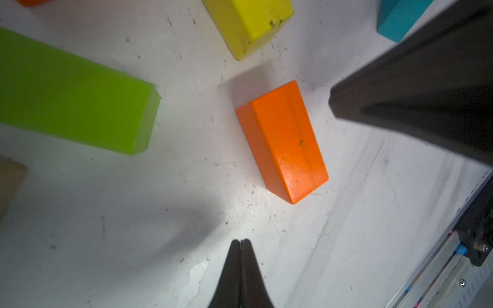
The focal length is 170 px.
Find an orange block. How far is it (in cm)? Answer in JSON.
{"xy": [274, 121], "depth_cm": 9.2}
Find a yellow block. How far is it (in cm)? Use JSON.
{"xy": [249, 21], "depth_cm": 8.6}
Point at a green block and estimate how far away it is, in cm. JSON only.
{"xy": [65, 97], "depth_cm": 6.4}
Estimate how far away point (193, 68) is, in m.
0.10
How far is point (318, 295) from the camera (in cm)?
15.0
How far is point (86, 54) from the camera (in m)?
0.09
